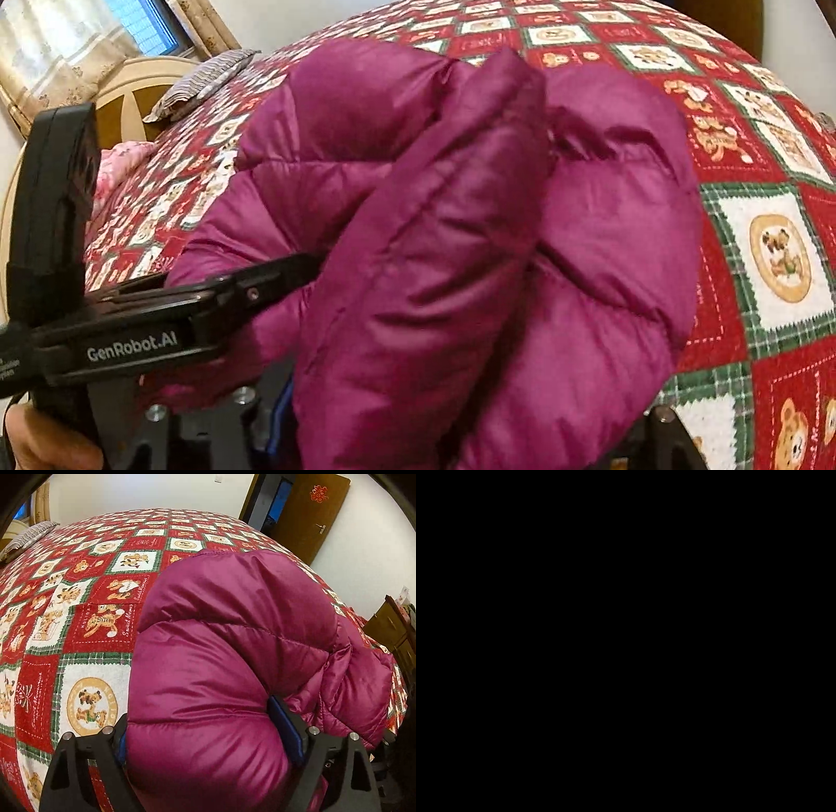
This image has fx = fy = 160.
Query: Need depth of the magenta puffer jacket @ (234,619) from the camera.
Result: 0.098 m
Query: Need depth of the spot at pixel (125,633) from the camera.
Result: 0.132 m
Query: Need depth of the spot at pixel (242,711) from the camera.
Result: 0.084 m
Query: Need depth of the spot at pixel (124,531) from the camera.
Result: 0.324 m
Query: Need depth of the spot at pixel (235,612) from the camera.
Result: 0.098 m
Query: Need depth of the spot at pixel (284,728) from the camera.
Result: 0.078 m
